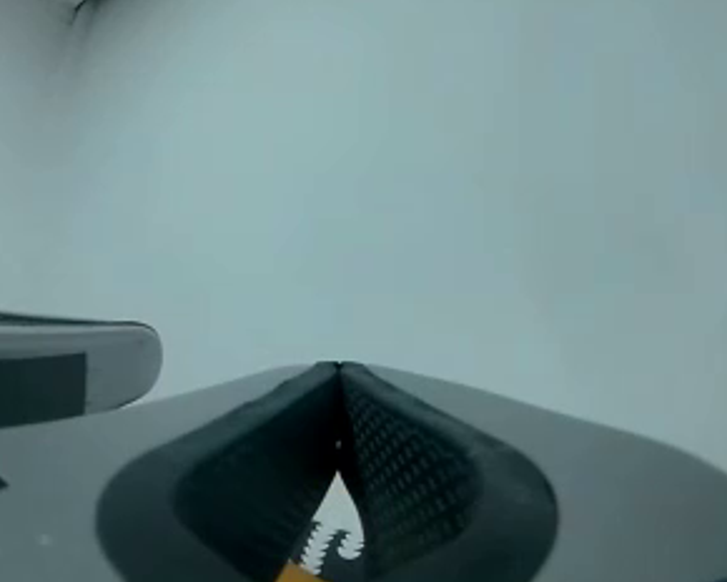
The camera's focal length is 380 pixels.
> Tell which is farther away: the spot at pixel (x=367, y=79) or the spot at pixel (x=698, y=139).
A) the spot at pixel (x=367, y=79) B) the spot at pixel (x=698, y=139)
A) the spot at pixel (x=367, y=79)
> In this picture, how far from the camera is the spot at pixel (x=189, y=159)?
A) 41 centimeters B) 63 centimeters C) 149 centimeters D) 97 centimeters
D) 97 centimeters
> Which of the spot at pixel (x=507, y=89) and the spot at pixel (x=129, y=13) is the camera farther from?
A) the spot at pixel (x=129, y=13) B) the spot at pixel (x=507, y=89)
A) the spot at pixel (x=129, y=13)
